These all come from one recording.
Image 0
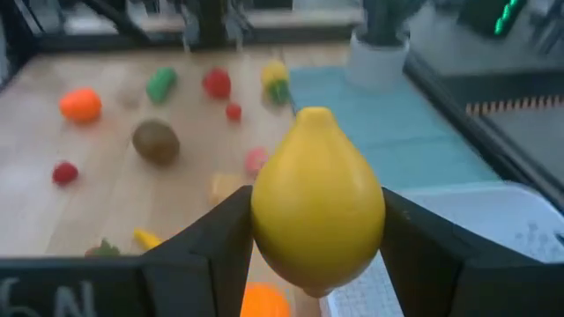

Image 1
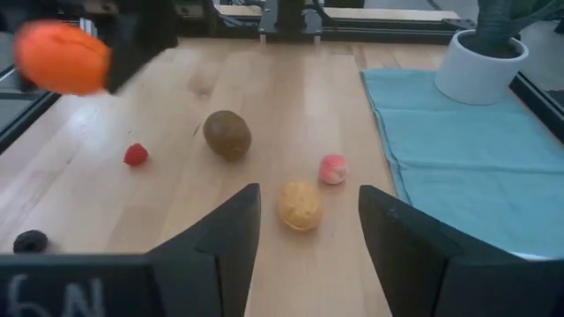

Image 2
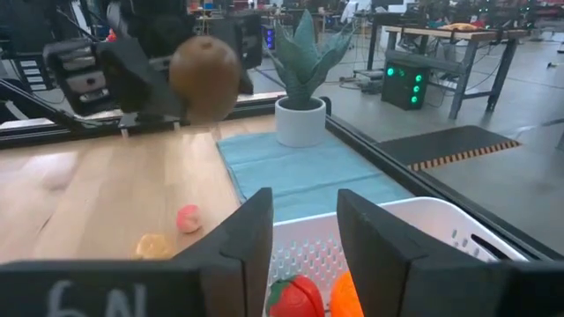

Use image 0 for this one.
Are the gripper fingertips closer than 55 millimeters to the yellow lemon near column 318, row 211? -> Yes.
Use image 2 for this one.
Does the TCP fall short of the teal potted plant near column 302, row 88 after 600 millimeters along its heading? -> No.
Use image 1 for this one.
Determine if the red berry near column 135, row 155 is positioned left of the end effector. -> Yes.
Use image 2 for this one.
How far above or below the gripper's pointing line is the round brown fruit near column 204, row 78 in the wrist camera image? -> I'd say 37 millimeters up.
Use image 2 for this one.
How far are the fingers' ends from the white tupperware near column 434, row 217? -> Looks like 201 millimeters.
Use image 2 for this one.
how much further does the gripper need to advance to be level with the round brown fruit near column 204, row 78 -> Roughly 109 millimeters.
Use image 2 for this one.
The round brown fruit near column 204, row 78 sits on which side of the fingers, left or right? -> Pretty sure it's left.
